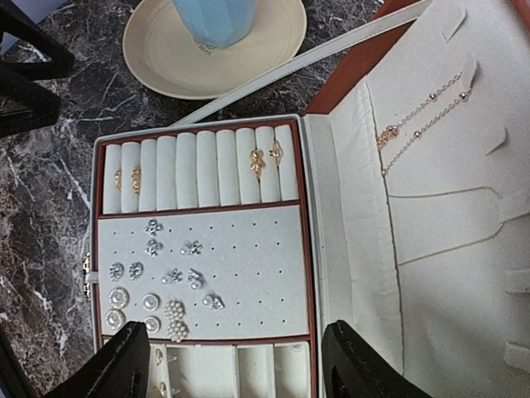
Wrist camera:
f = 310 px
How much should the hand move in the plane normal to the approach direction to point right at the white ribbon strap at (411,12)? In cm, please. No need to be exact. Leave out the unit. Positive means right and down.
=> 8, -11
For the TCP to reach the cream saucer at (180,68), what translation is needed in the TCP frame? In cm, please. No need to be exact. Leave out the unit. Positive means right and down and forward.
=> -6, -6, 27
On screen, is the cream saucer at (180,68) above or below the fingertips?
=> above
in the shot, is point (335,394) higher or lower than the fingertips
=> lower
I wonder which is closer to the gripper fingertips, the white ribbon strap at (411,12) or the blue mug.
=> white ribbon strap
